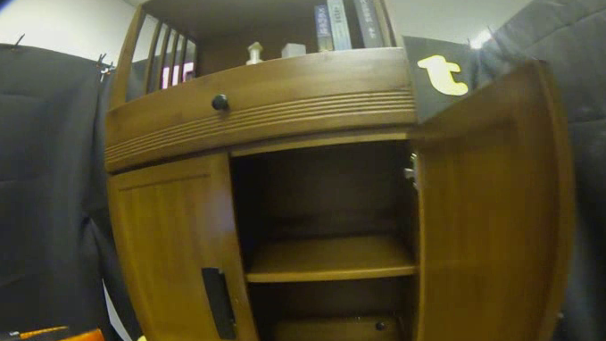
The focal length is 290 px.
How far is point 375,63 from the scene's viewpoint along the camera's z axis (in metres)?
0.387

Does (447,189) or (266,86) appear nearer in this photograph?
(447,189)

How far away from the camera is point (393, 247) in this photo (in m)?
0.496

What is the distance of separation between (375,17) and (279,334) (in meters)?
0.878

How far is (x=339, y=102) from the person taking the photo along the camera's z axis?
392mm

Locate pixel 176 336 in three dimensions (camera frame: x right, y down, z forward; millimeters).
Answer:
(-259, 343, 426)

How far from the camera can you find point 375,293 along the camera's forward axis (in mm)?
689

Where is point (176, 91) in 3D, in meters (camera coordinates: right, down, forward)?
(-0.214, -0.163, 0.441)

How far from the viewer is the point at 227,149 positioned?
422mm

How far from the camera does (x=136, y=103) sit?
45.3 centimetres

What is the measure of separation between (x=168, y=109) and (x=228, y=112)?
0.383 feet

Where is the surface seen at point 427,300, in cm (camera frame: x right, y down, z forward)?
(16.6, 18.8, 31.3)

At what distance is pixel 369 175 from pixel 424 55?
0.835 meters

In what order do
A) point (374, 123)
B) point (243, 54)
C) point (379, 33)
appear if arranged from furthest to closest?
point (243, 54), point (379, 33), point (374, 123)

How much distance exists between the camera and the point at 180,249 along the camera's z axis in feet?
1.391

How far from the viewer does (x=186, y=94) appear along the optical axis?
437mm

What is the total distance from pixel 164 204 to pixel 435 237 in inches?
16.05

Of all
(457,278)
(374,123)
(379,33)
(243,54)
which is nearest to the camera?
(457,278)

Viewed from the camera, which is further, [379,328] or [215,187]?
[379,328]

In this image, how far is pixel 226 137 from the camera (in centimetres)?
41.5

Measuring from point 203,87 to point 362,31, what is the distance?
33.1 centimetres

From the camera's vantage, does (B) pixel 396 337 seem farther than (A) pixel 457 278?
Yes

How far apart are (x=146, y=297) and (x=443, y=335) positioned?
51.0 centimetres
